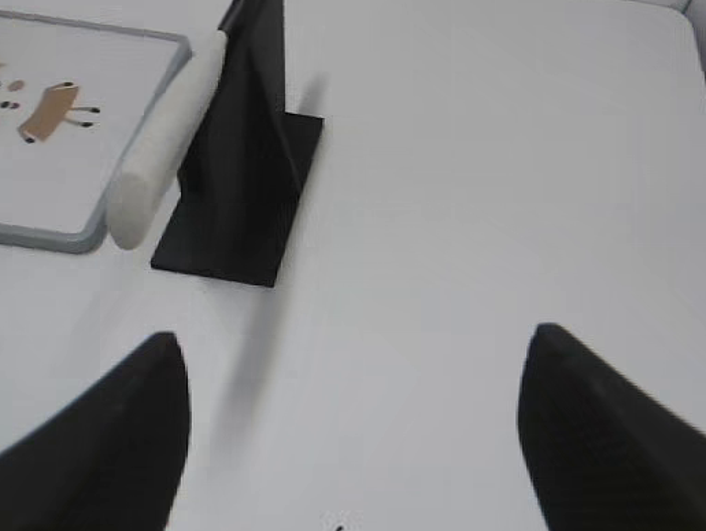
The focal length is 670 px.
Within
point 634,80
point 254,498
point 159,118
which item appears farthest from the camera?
point 634,80

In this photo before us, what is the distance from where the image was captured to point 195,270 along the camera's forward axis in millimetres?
416

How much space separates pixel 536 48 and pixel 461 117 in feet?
0.399

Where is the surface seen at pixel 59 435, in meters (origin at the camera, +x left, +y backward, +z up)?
(0.036, -0.085, -0.021)

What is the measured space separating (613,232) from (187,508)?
32.2 cm

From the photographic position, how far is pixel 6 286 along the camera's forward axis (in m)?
0.407

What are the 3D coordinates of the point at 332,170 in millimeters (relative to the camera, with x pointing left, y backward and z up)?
(15, -480, 68)

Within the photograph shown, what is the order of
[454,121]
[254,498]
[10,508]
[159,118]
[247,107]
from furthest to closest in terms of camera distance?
[454,121] > [247,107] > [254,498] > [159,118] > [10,508]

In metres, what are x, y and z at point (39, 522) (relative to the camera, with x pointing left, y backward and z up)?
(0.031, -0.068, -0.025)

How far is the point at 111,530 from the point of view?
87 mm

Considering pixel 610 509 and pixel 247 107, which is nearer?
pixel 610 509

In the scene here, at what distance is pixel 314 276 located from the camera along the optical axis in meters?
0.424

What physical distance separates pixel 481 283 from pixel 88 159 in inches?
10.91

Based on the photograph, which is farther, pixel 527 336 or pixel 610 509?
pixel 527 336

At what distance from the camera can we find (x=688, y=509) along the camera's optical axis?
0.068 metres

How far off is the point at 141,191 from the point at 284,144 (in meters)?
0.171

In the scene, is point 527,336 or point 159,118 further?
point 527,336

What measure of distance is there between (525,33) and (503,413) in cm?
37.1

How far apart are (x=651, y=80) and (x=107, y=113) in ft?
1.449

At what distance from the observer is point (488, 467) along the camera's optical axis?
358 millimetres

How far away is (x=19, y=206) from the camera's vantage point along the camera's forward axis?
435 millimetres

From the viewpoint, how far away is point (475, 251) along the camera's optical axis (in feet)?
1.456

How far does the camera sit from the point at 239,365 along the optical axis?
1.260ft
